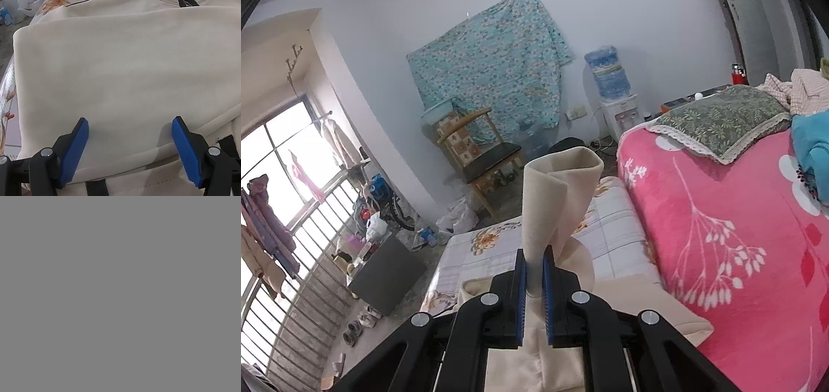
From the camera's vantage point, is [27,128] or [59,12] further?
[59,12]

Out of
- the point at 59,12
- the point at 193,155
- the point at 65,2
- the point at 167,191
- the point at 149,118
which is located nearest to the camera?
the point at 193,155

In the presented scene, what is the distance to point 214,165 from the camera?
0.065m

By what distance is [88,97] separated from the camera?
0.137m

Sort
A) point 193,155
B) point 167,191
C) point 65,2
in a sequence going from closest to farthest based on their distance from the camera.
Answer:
point 193,155
point 167,191
point 65,2

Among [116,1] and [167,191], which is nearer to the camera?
[167,191]

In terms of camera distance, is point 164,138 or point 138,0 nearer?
point 164,138

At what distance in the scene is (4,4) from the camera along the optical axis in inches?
42.42

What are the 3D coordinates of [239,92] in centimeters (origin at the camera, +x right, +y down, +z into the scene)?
(11.2, -0.2, 12.4)

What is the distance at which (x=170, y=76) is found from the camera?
0.141 m

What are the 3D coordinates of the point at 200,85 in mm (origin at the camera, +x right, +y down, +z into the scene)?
(73, -11, 135)

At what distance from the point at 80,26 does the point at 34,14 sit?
1319mm

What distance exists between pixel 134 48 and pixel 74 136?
0.110m

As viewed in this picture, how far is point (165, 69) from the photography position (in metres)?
0.145

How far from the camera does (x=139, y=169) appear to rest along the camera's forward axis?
0.110 meters

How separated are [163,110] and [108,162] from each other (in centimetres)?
5.9

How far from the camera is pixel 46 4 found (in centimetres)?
26.5

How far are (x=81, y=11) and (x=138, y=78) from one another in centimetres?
14.8

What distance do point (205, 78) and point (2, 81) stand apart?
0.796 feet

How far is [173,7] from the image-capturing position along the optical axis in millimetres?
212

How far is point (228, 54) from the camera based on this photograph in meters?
0.149

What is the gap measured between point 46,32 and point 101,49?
7.6 centimetres

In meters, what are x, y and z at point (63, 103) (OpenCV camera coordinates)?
(-0.049, 0.006, 0.134)
